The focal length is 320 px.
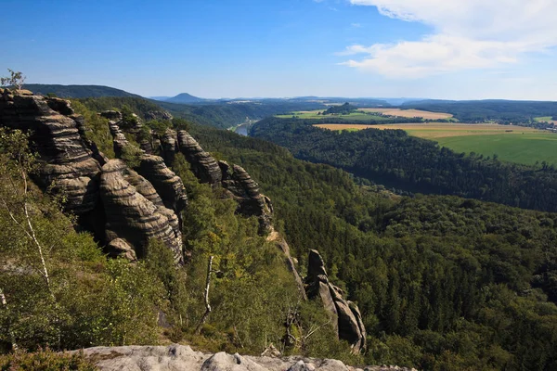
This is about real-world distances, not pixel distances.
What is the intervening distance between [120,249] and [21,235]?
1644 centimetres

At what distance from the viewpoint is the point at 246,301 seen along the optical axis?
29.3 metres

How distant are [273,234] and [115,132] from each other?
40325 mm

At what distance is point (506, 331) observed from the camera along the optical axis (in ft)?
252

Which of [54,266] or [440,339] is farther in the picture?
[440,339]

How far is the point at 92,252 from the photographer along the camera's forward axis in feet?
99.5

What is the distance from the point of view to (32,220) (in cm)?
1912

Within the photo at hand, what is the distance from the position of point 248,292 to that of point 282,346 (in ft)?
22.9

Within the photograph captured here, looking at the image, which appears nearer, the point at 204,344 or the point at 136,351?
the point at 136,351

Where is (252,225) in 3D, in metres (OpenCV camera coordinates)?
(-5.46, 8.34, 65.44)

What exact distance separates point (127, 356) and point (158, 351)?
4.26ft

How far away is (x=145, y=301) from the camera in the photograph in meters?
18.2

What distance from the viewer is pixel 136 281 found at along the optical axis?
18188 mm

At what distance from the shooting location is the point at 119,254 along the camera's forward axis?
32.9 meters

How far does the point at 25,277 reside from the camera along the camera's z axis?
17.2m

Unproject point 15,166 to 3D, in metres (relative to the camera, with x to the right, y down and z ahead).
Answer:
(-16.19, -1.17, 19.50)

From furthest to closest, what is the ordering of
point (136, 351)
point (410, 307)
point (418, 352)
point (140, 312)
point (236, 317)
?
point (410, 307), point (418, 352), point (236, 317), point (140, 312), point (136, 351)

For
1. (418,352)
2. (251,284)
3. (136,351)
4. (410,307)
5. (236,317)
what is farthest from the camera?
(410,307)

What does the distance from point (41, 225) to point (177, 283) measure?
12552mm

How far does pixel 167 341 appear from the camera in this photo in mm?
23125

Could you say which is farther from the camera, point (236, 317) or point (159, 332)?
point (236, 317)

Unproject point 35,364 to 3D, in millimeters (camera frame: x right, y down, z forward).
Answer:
(-9090, 6692, 11867)

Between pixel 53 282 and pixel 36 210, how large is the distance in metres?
5.48
